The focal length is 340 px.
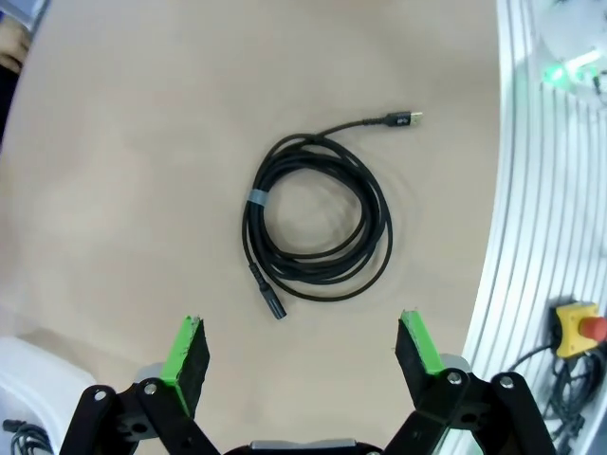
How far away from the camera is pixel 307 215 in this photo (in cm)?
31.4

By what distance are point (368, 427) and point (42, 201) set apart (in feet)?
1.47

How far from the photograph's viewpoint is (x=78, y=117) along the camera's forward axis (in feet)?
1.03

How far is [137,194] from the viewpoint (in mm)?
316

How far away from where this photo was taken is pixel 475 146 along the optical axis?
30.8cm

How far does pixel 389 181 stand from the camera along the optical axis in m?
0.31

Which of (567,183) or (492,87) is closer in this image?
(492,87)

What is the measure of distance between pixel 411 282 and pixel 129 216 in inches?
11.24

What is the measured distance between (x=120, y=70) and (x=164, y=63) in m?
0.06

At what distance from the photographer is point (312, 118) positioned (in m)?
0.31

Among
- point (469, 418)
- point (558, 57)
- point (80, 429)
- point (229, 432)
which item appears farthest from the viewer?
point (558, 57)

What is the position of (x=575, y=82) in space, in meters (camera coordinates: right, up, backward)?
(0.482, 0.267, -0.424)

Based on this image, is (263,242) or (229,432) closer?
(263,242)

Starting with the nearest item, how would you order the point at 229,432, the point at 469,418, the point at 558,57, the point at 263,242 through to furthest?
the point at 469,418
the point at 263,242
the point at 229,432
the point at 558,57

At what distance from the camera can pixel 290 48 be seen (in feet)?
1.01

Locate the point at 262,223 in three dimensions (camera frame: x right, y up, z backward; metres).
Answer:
(-0.036, 0.010, -0.303)

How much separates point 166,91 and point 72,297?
0.25 metres

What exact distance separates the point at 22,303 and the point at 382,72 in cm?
50.1

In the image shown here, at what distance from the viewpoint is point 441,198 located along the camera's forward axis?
0.31 meters

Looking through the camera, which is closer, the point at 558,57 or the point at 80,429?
the point at 80,429

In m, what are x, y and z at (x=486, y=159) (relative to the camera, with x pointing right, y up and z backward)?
(0.186, 0.076, -0.309)

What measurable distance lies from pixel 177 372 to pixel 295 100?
0.27m

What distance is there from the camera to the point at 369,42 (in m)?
0.31
